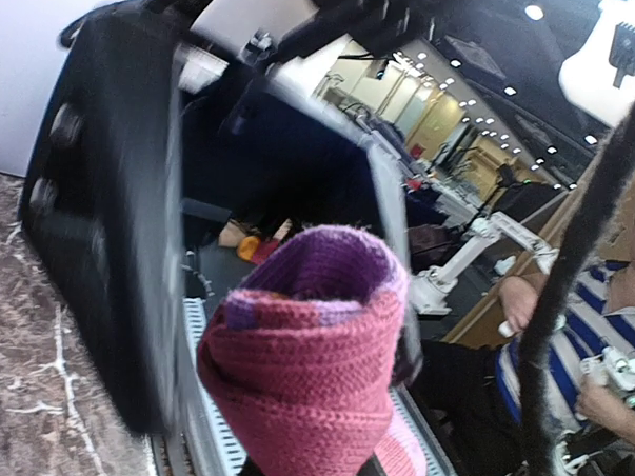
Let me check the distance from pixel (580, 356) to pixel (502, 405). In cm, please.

roughly 24.4 cm

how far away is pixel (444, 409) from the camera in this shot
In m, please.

roughly 0.877 m

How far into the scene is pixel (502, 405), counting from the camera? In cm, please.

roughly 80.5 cm

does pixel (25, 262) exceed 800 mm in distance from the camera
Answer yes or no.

no

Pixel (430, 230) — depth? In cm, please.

roughly 375.0 cm

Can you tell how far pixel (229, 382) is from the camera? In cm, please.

roughly 6.1 cm

